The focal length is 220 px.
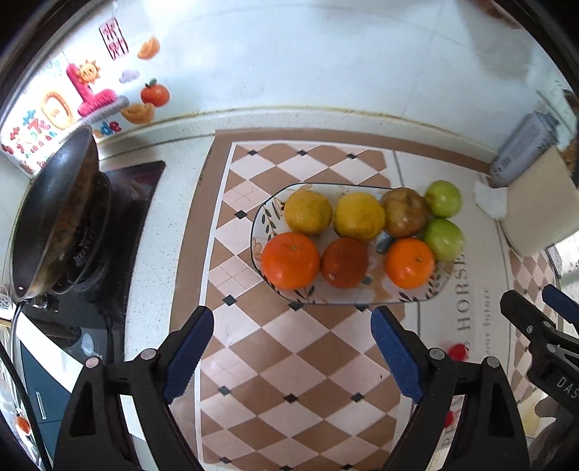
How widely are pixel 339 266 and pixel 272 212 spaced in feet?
0.380

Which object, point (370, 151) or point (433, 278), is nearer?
point (433, 278)

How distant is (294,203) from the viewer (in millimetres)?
245

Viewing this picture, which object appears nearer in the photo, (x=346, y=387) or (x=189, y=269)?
(x=346, y=387)

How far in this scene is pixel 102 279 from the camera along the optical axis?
0.888 ft

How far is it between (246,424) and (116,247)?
0.337 m

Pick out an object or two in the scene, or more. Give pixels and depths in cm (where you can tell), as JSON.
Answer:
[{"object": "beige utensil holder", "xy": [539, 203]}, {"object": "patterned glass plate", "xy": [264, 221]}, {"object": "black pan", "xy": [54, 217]}, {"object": "brown pear", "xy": [404, 212], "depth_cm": 23.6}]

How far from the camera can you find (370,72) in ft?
0.805

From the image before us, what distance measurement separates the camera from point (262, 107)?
12.97 inches

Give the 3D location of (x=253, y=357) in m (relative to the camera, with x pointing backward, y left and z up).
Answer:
(-0.243, 0.046, -0.136)

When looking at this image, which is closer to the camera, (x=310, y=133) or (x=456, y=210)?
(x=456, y=210)

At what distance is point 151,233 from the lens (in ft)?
0.993

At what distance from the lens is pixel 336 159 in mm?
340

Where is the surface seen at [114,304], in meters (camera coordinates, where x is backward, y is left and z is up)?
(-0.258, 0.278, -0.093)

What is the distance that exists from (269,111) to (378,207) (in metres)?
0.249

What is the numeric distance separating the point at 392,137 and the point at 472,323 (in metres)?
0.357

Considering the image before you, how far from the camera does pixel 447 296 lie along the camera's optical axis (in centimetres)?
25.9

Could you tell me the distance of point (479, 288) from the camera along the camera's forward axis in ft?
0.851
